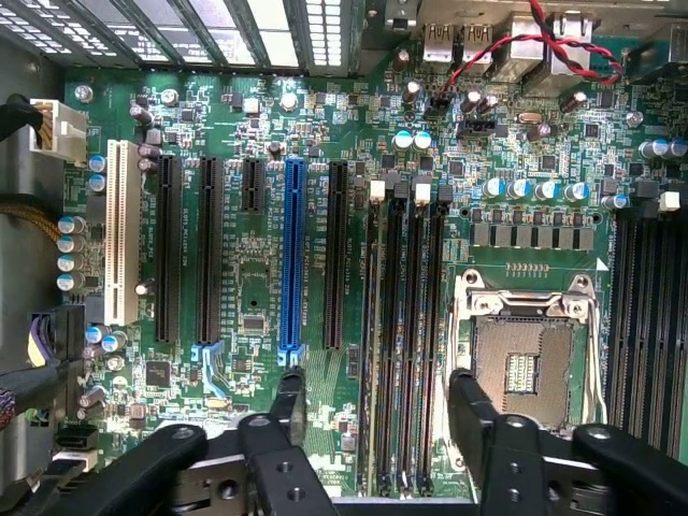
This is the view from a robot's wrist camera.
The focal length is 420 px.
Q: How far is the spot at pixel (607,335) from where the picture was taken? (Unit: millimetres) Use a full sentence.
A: The distance between the camera and the spot at pixel (607,335) comes out to 211 millimeters.
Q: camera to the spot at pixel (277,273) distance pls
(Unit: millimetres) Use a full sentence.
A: The spot at pixel (277,273) lies at roughly 208 millimeters from the camera.
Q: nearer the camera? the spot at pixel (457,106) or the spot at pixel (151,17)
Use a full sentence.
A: Checking the spot at pixel (457,106) against the spot at pixel (151,17), the one with less depth is the spot at pixel (151,17).
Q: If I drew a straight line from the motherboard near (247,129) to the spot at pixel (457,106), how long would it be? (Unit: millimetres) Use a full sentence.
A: Measured in 3D, the distance from the motherboard near (247,129) to the spot at pixel (457,106) is 103 millimeters.
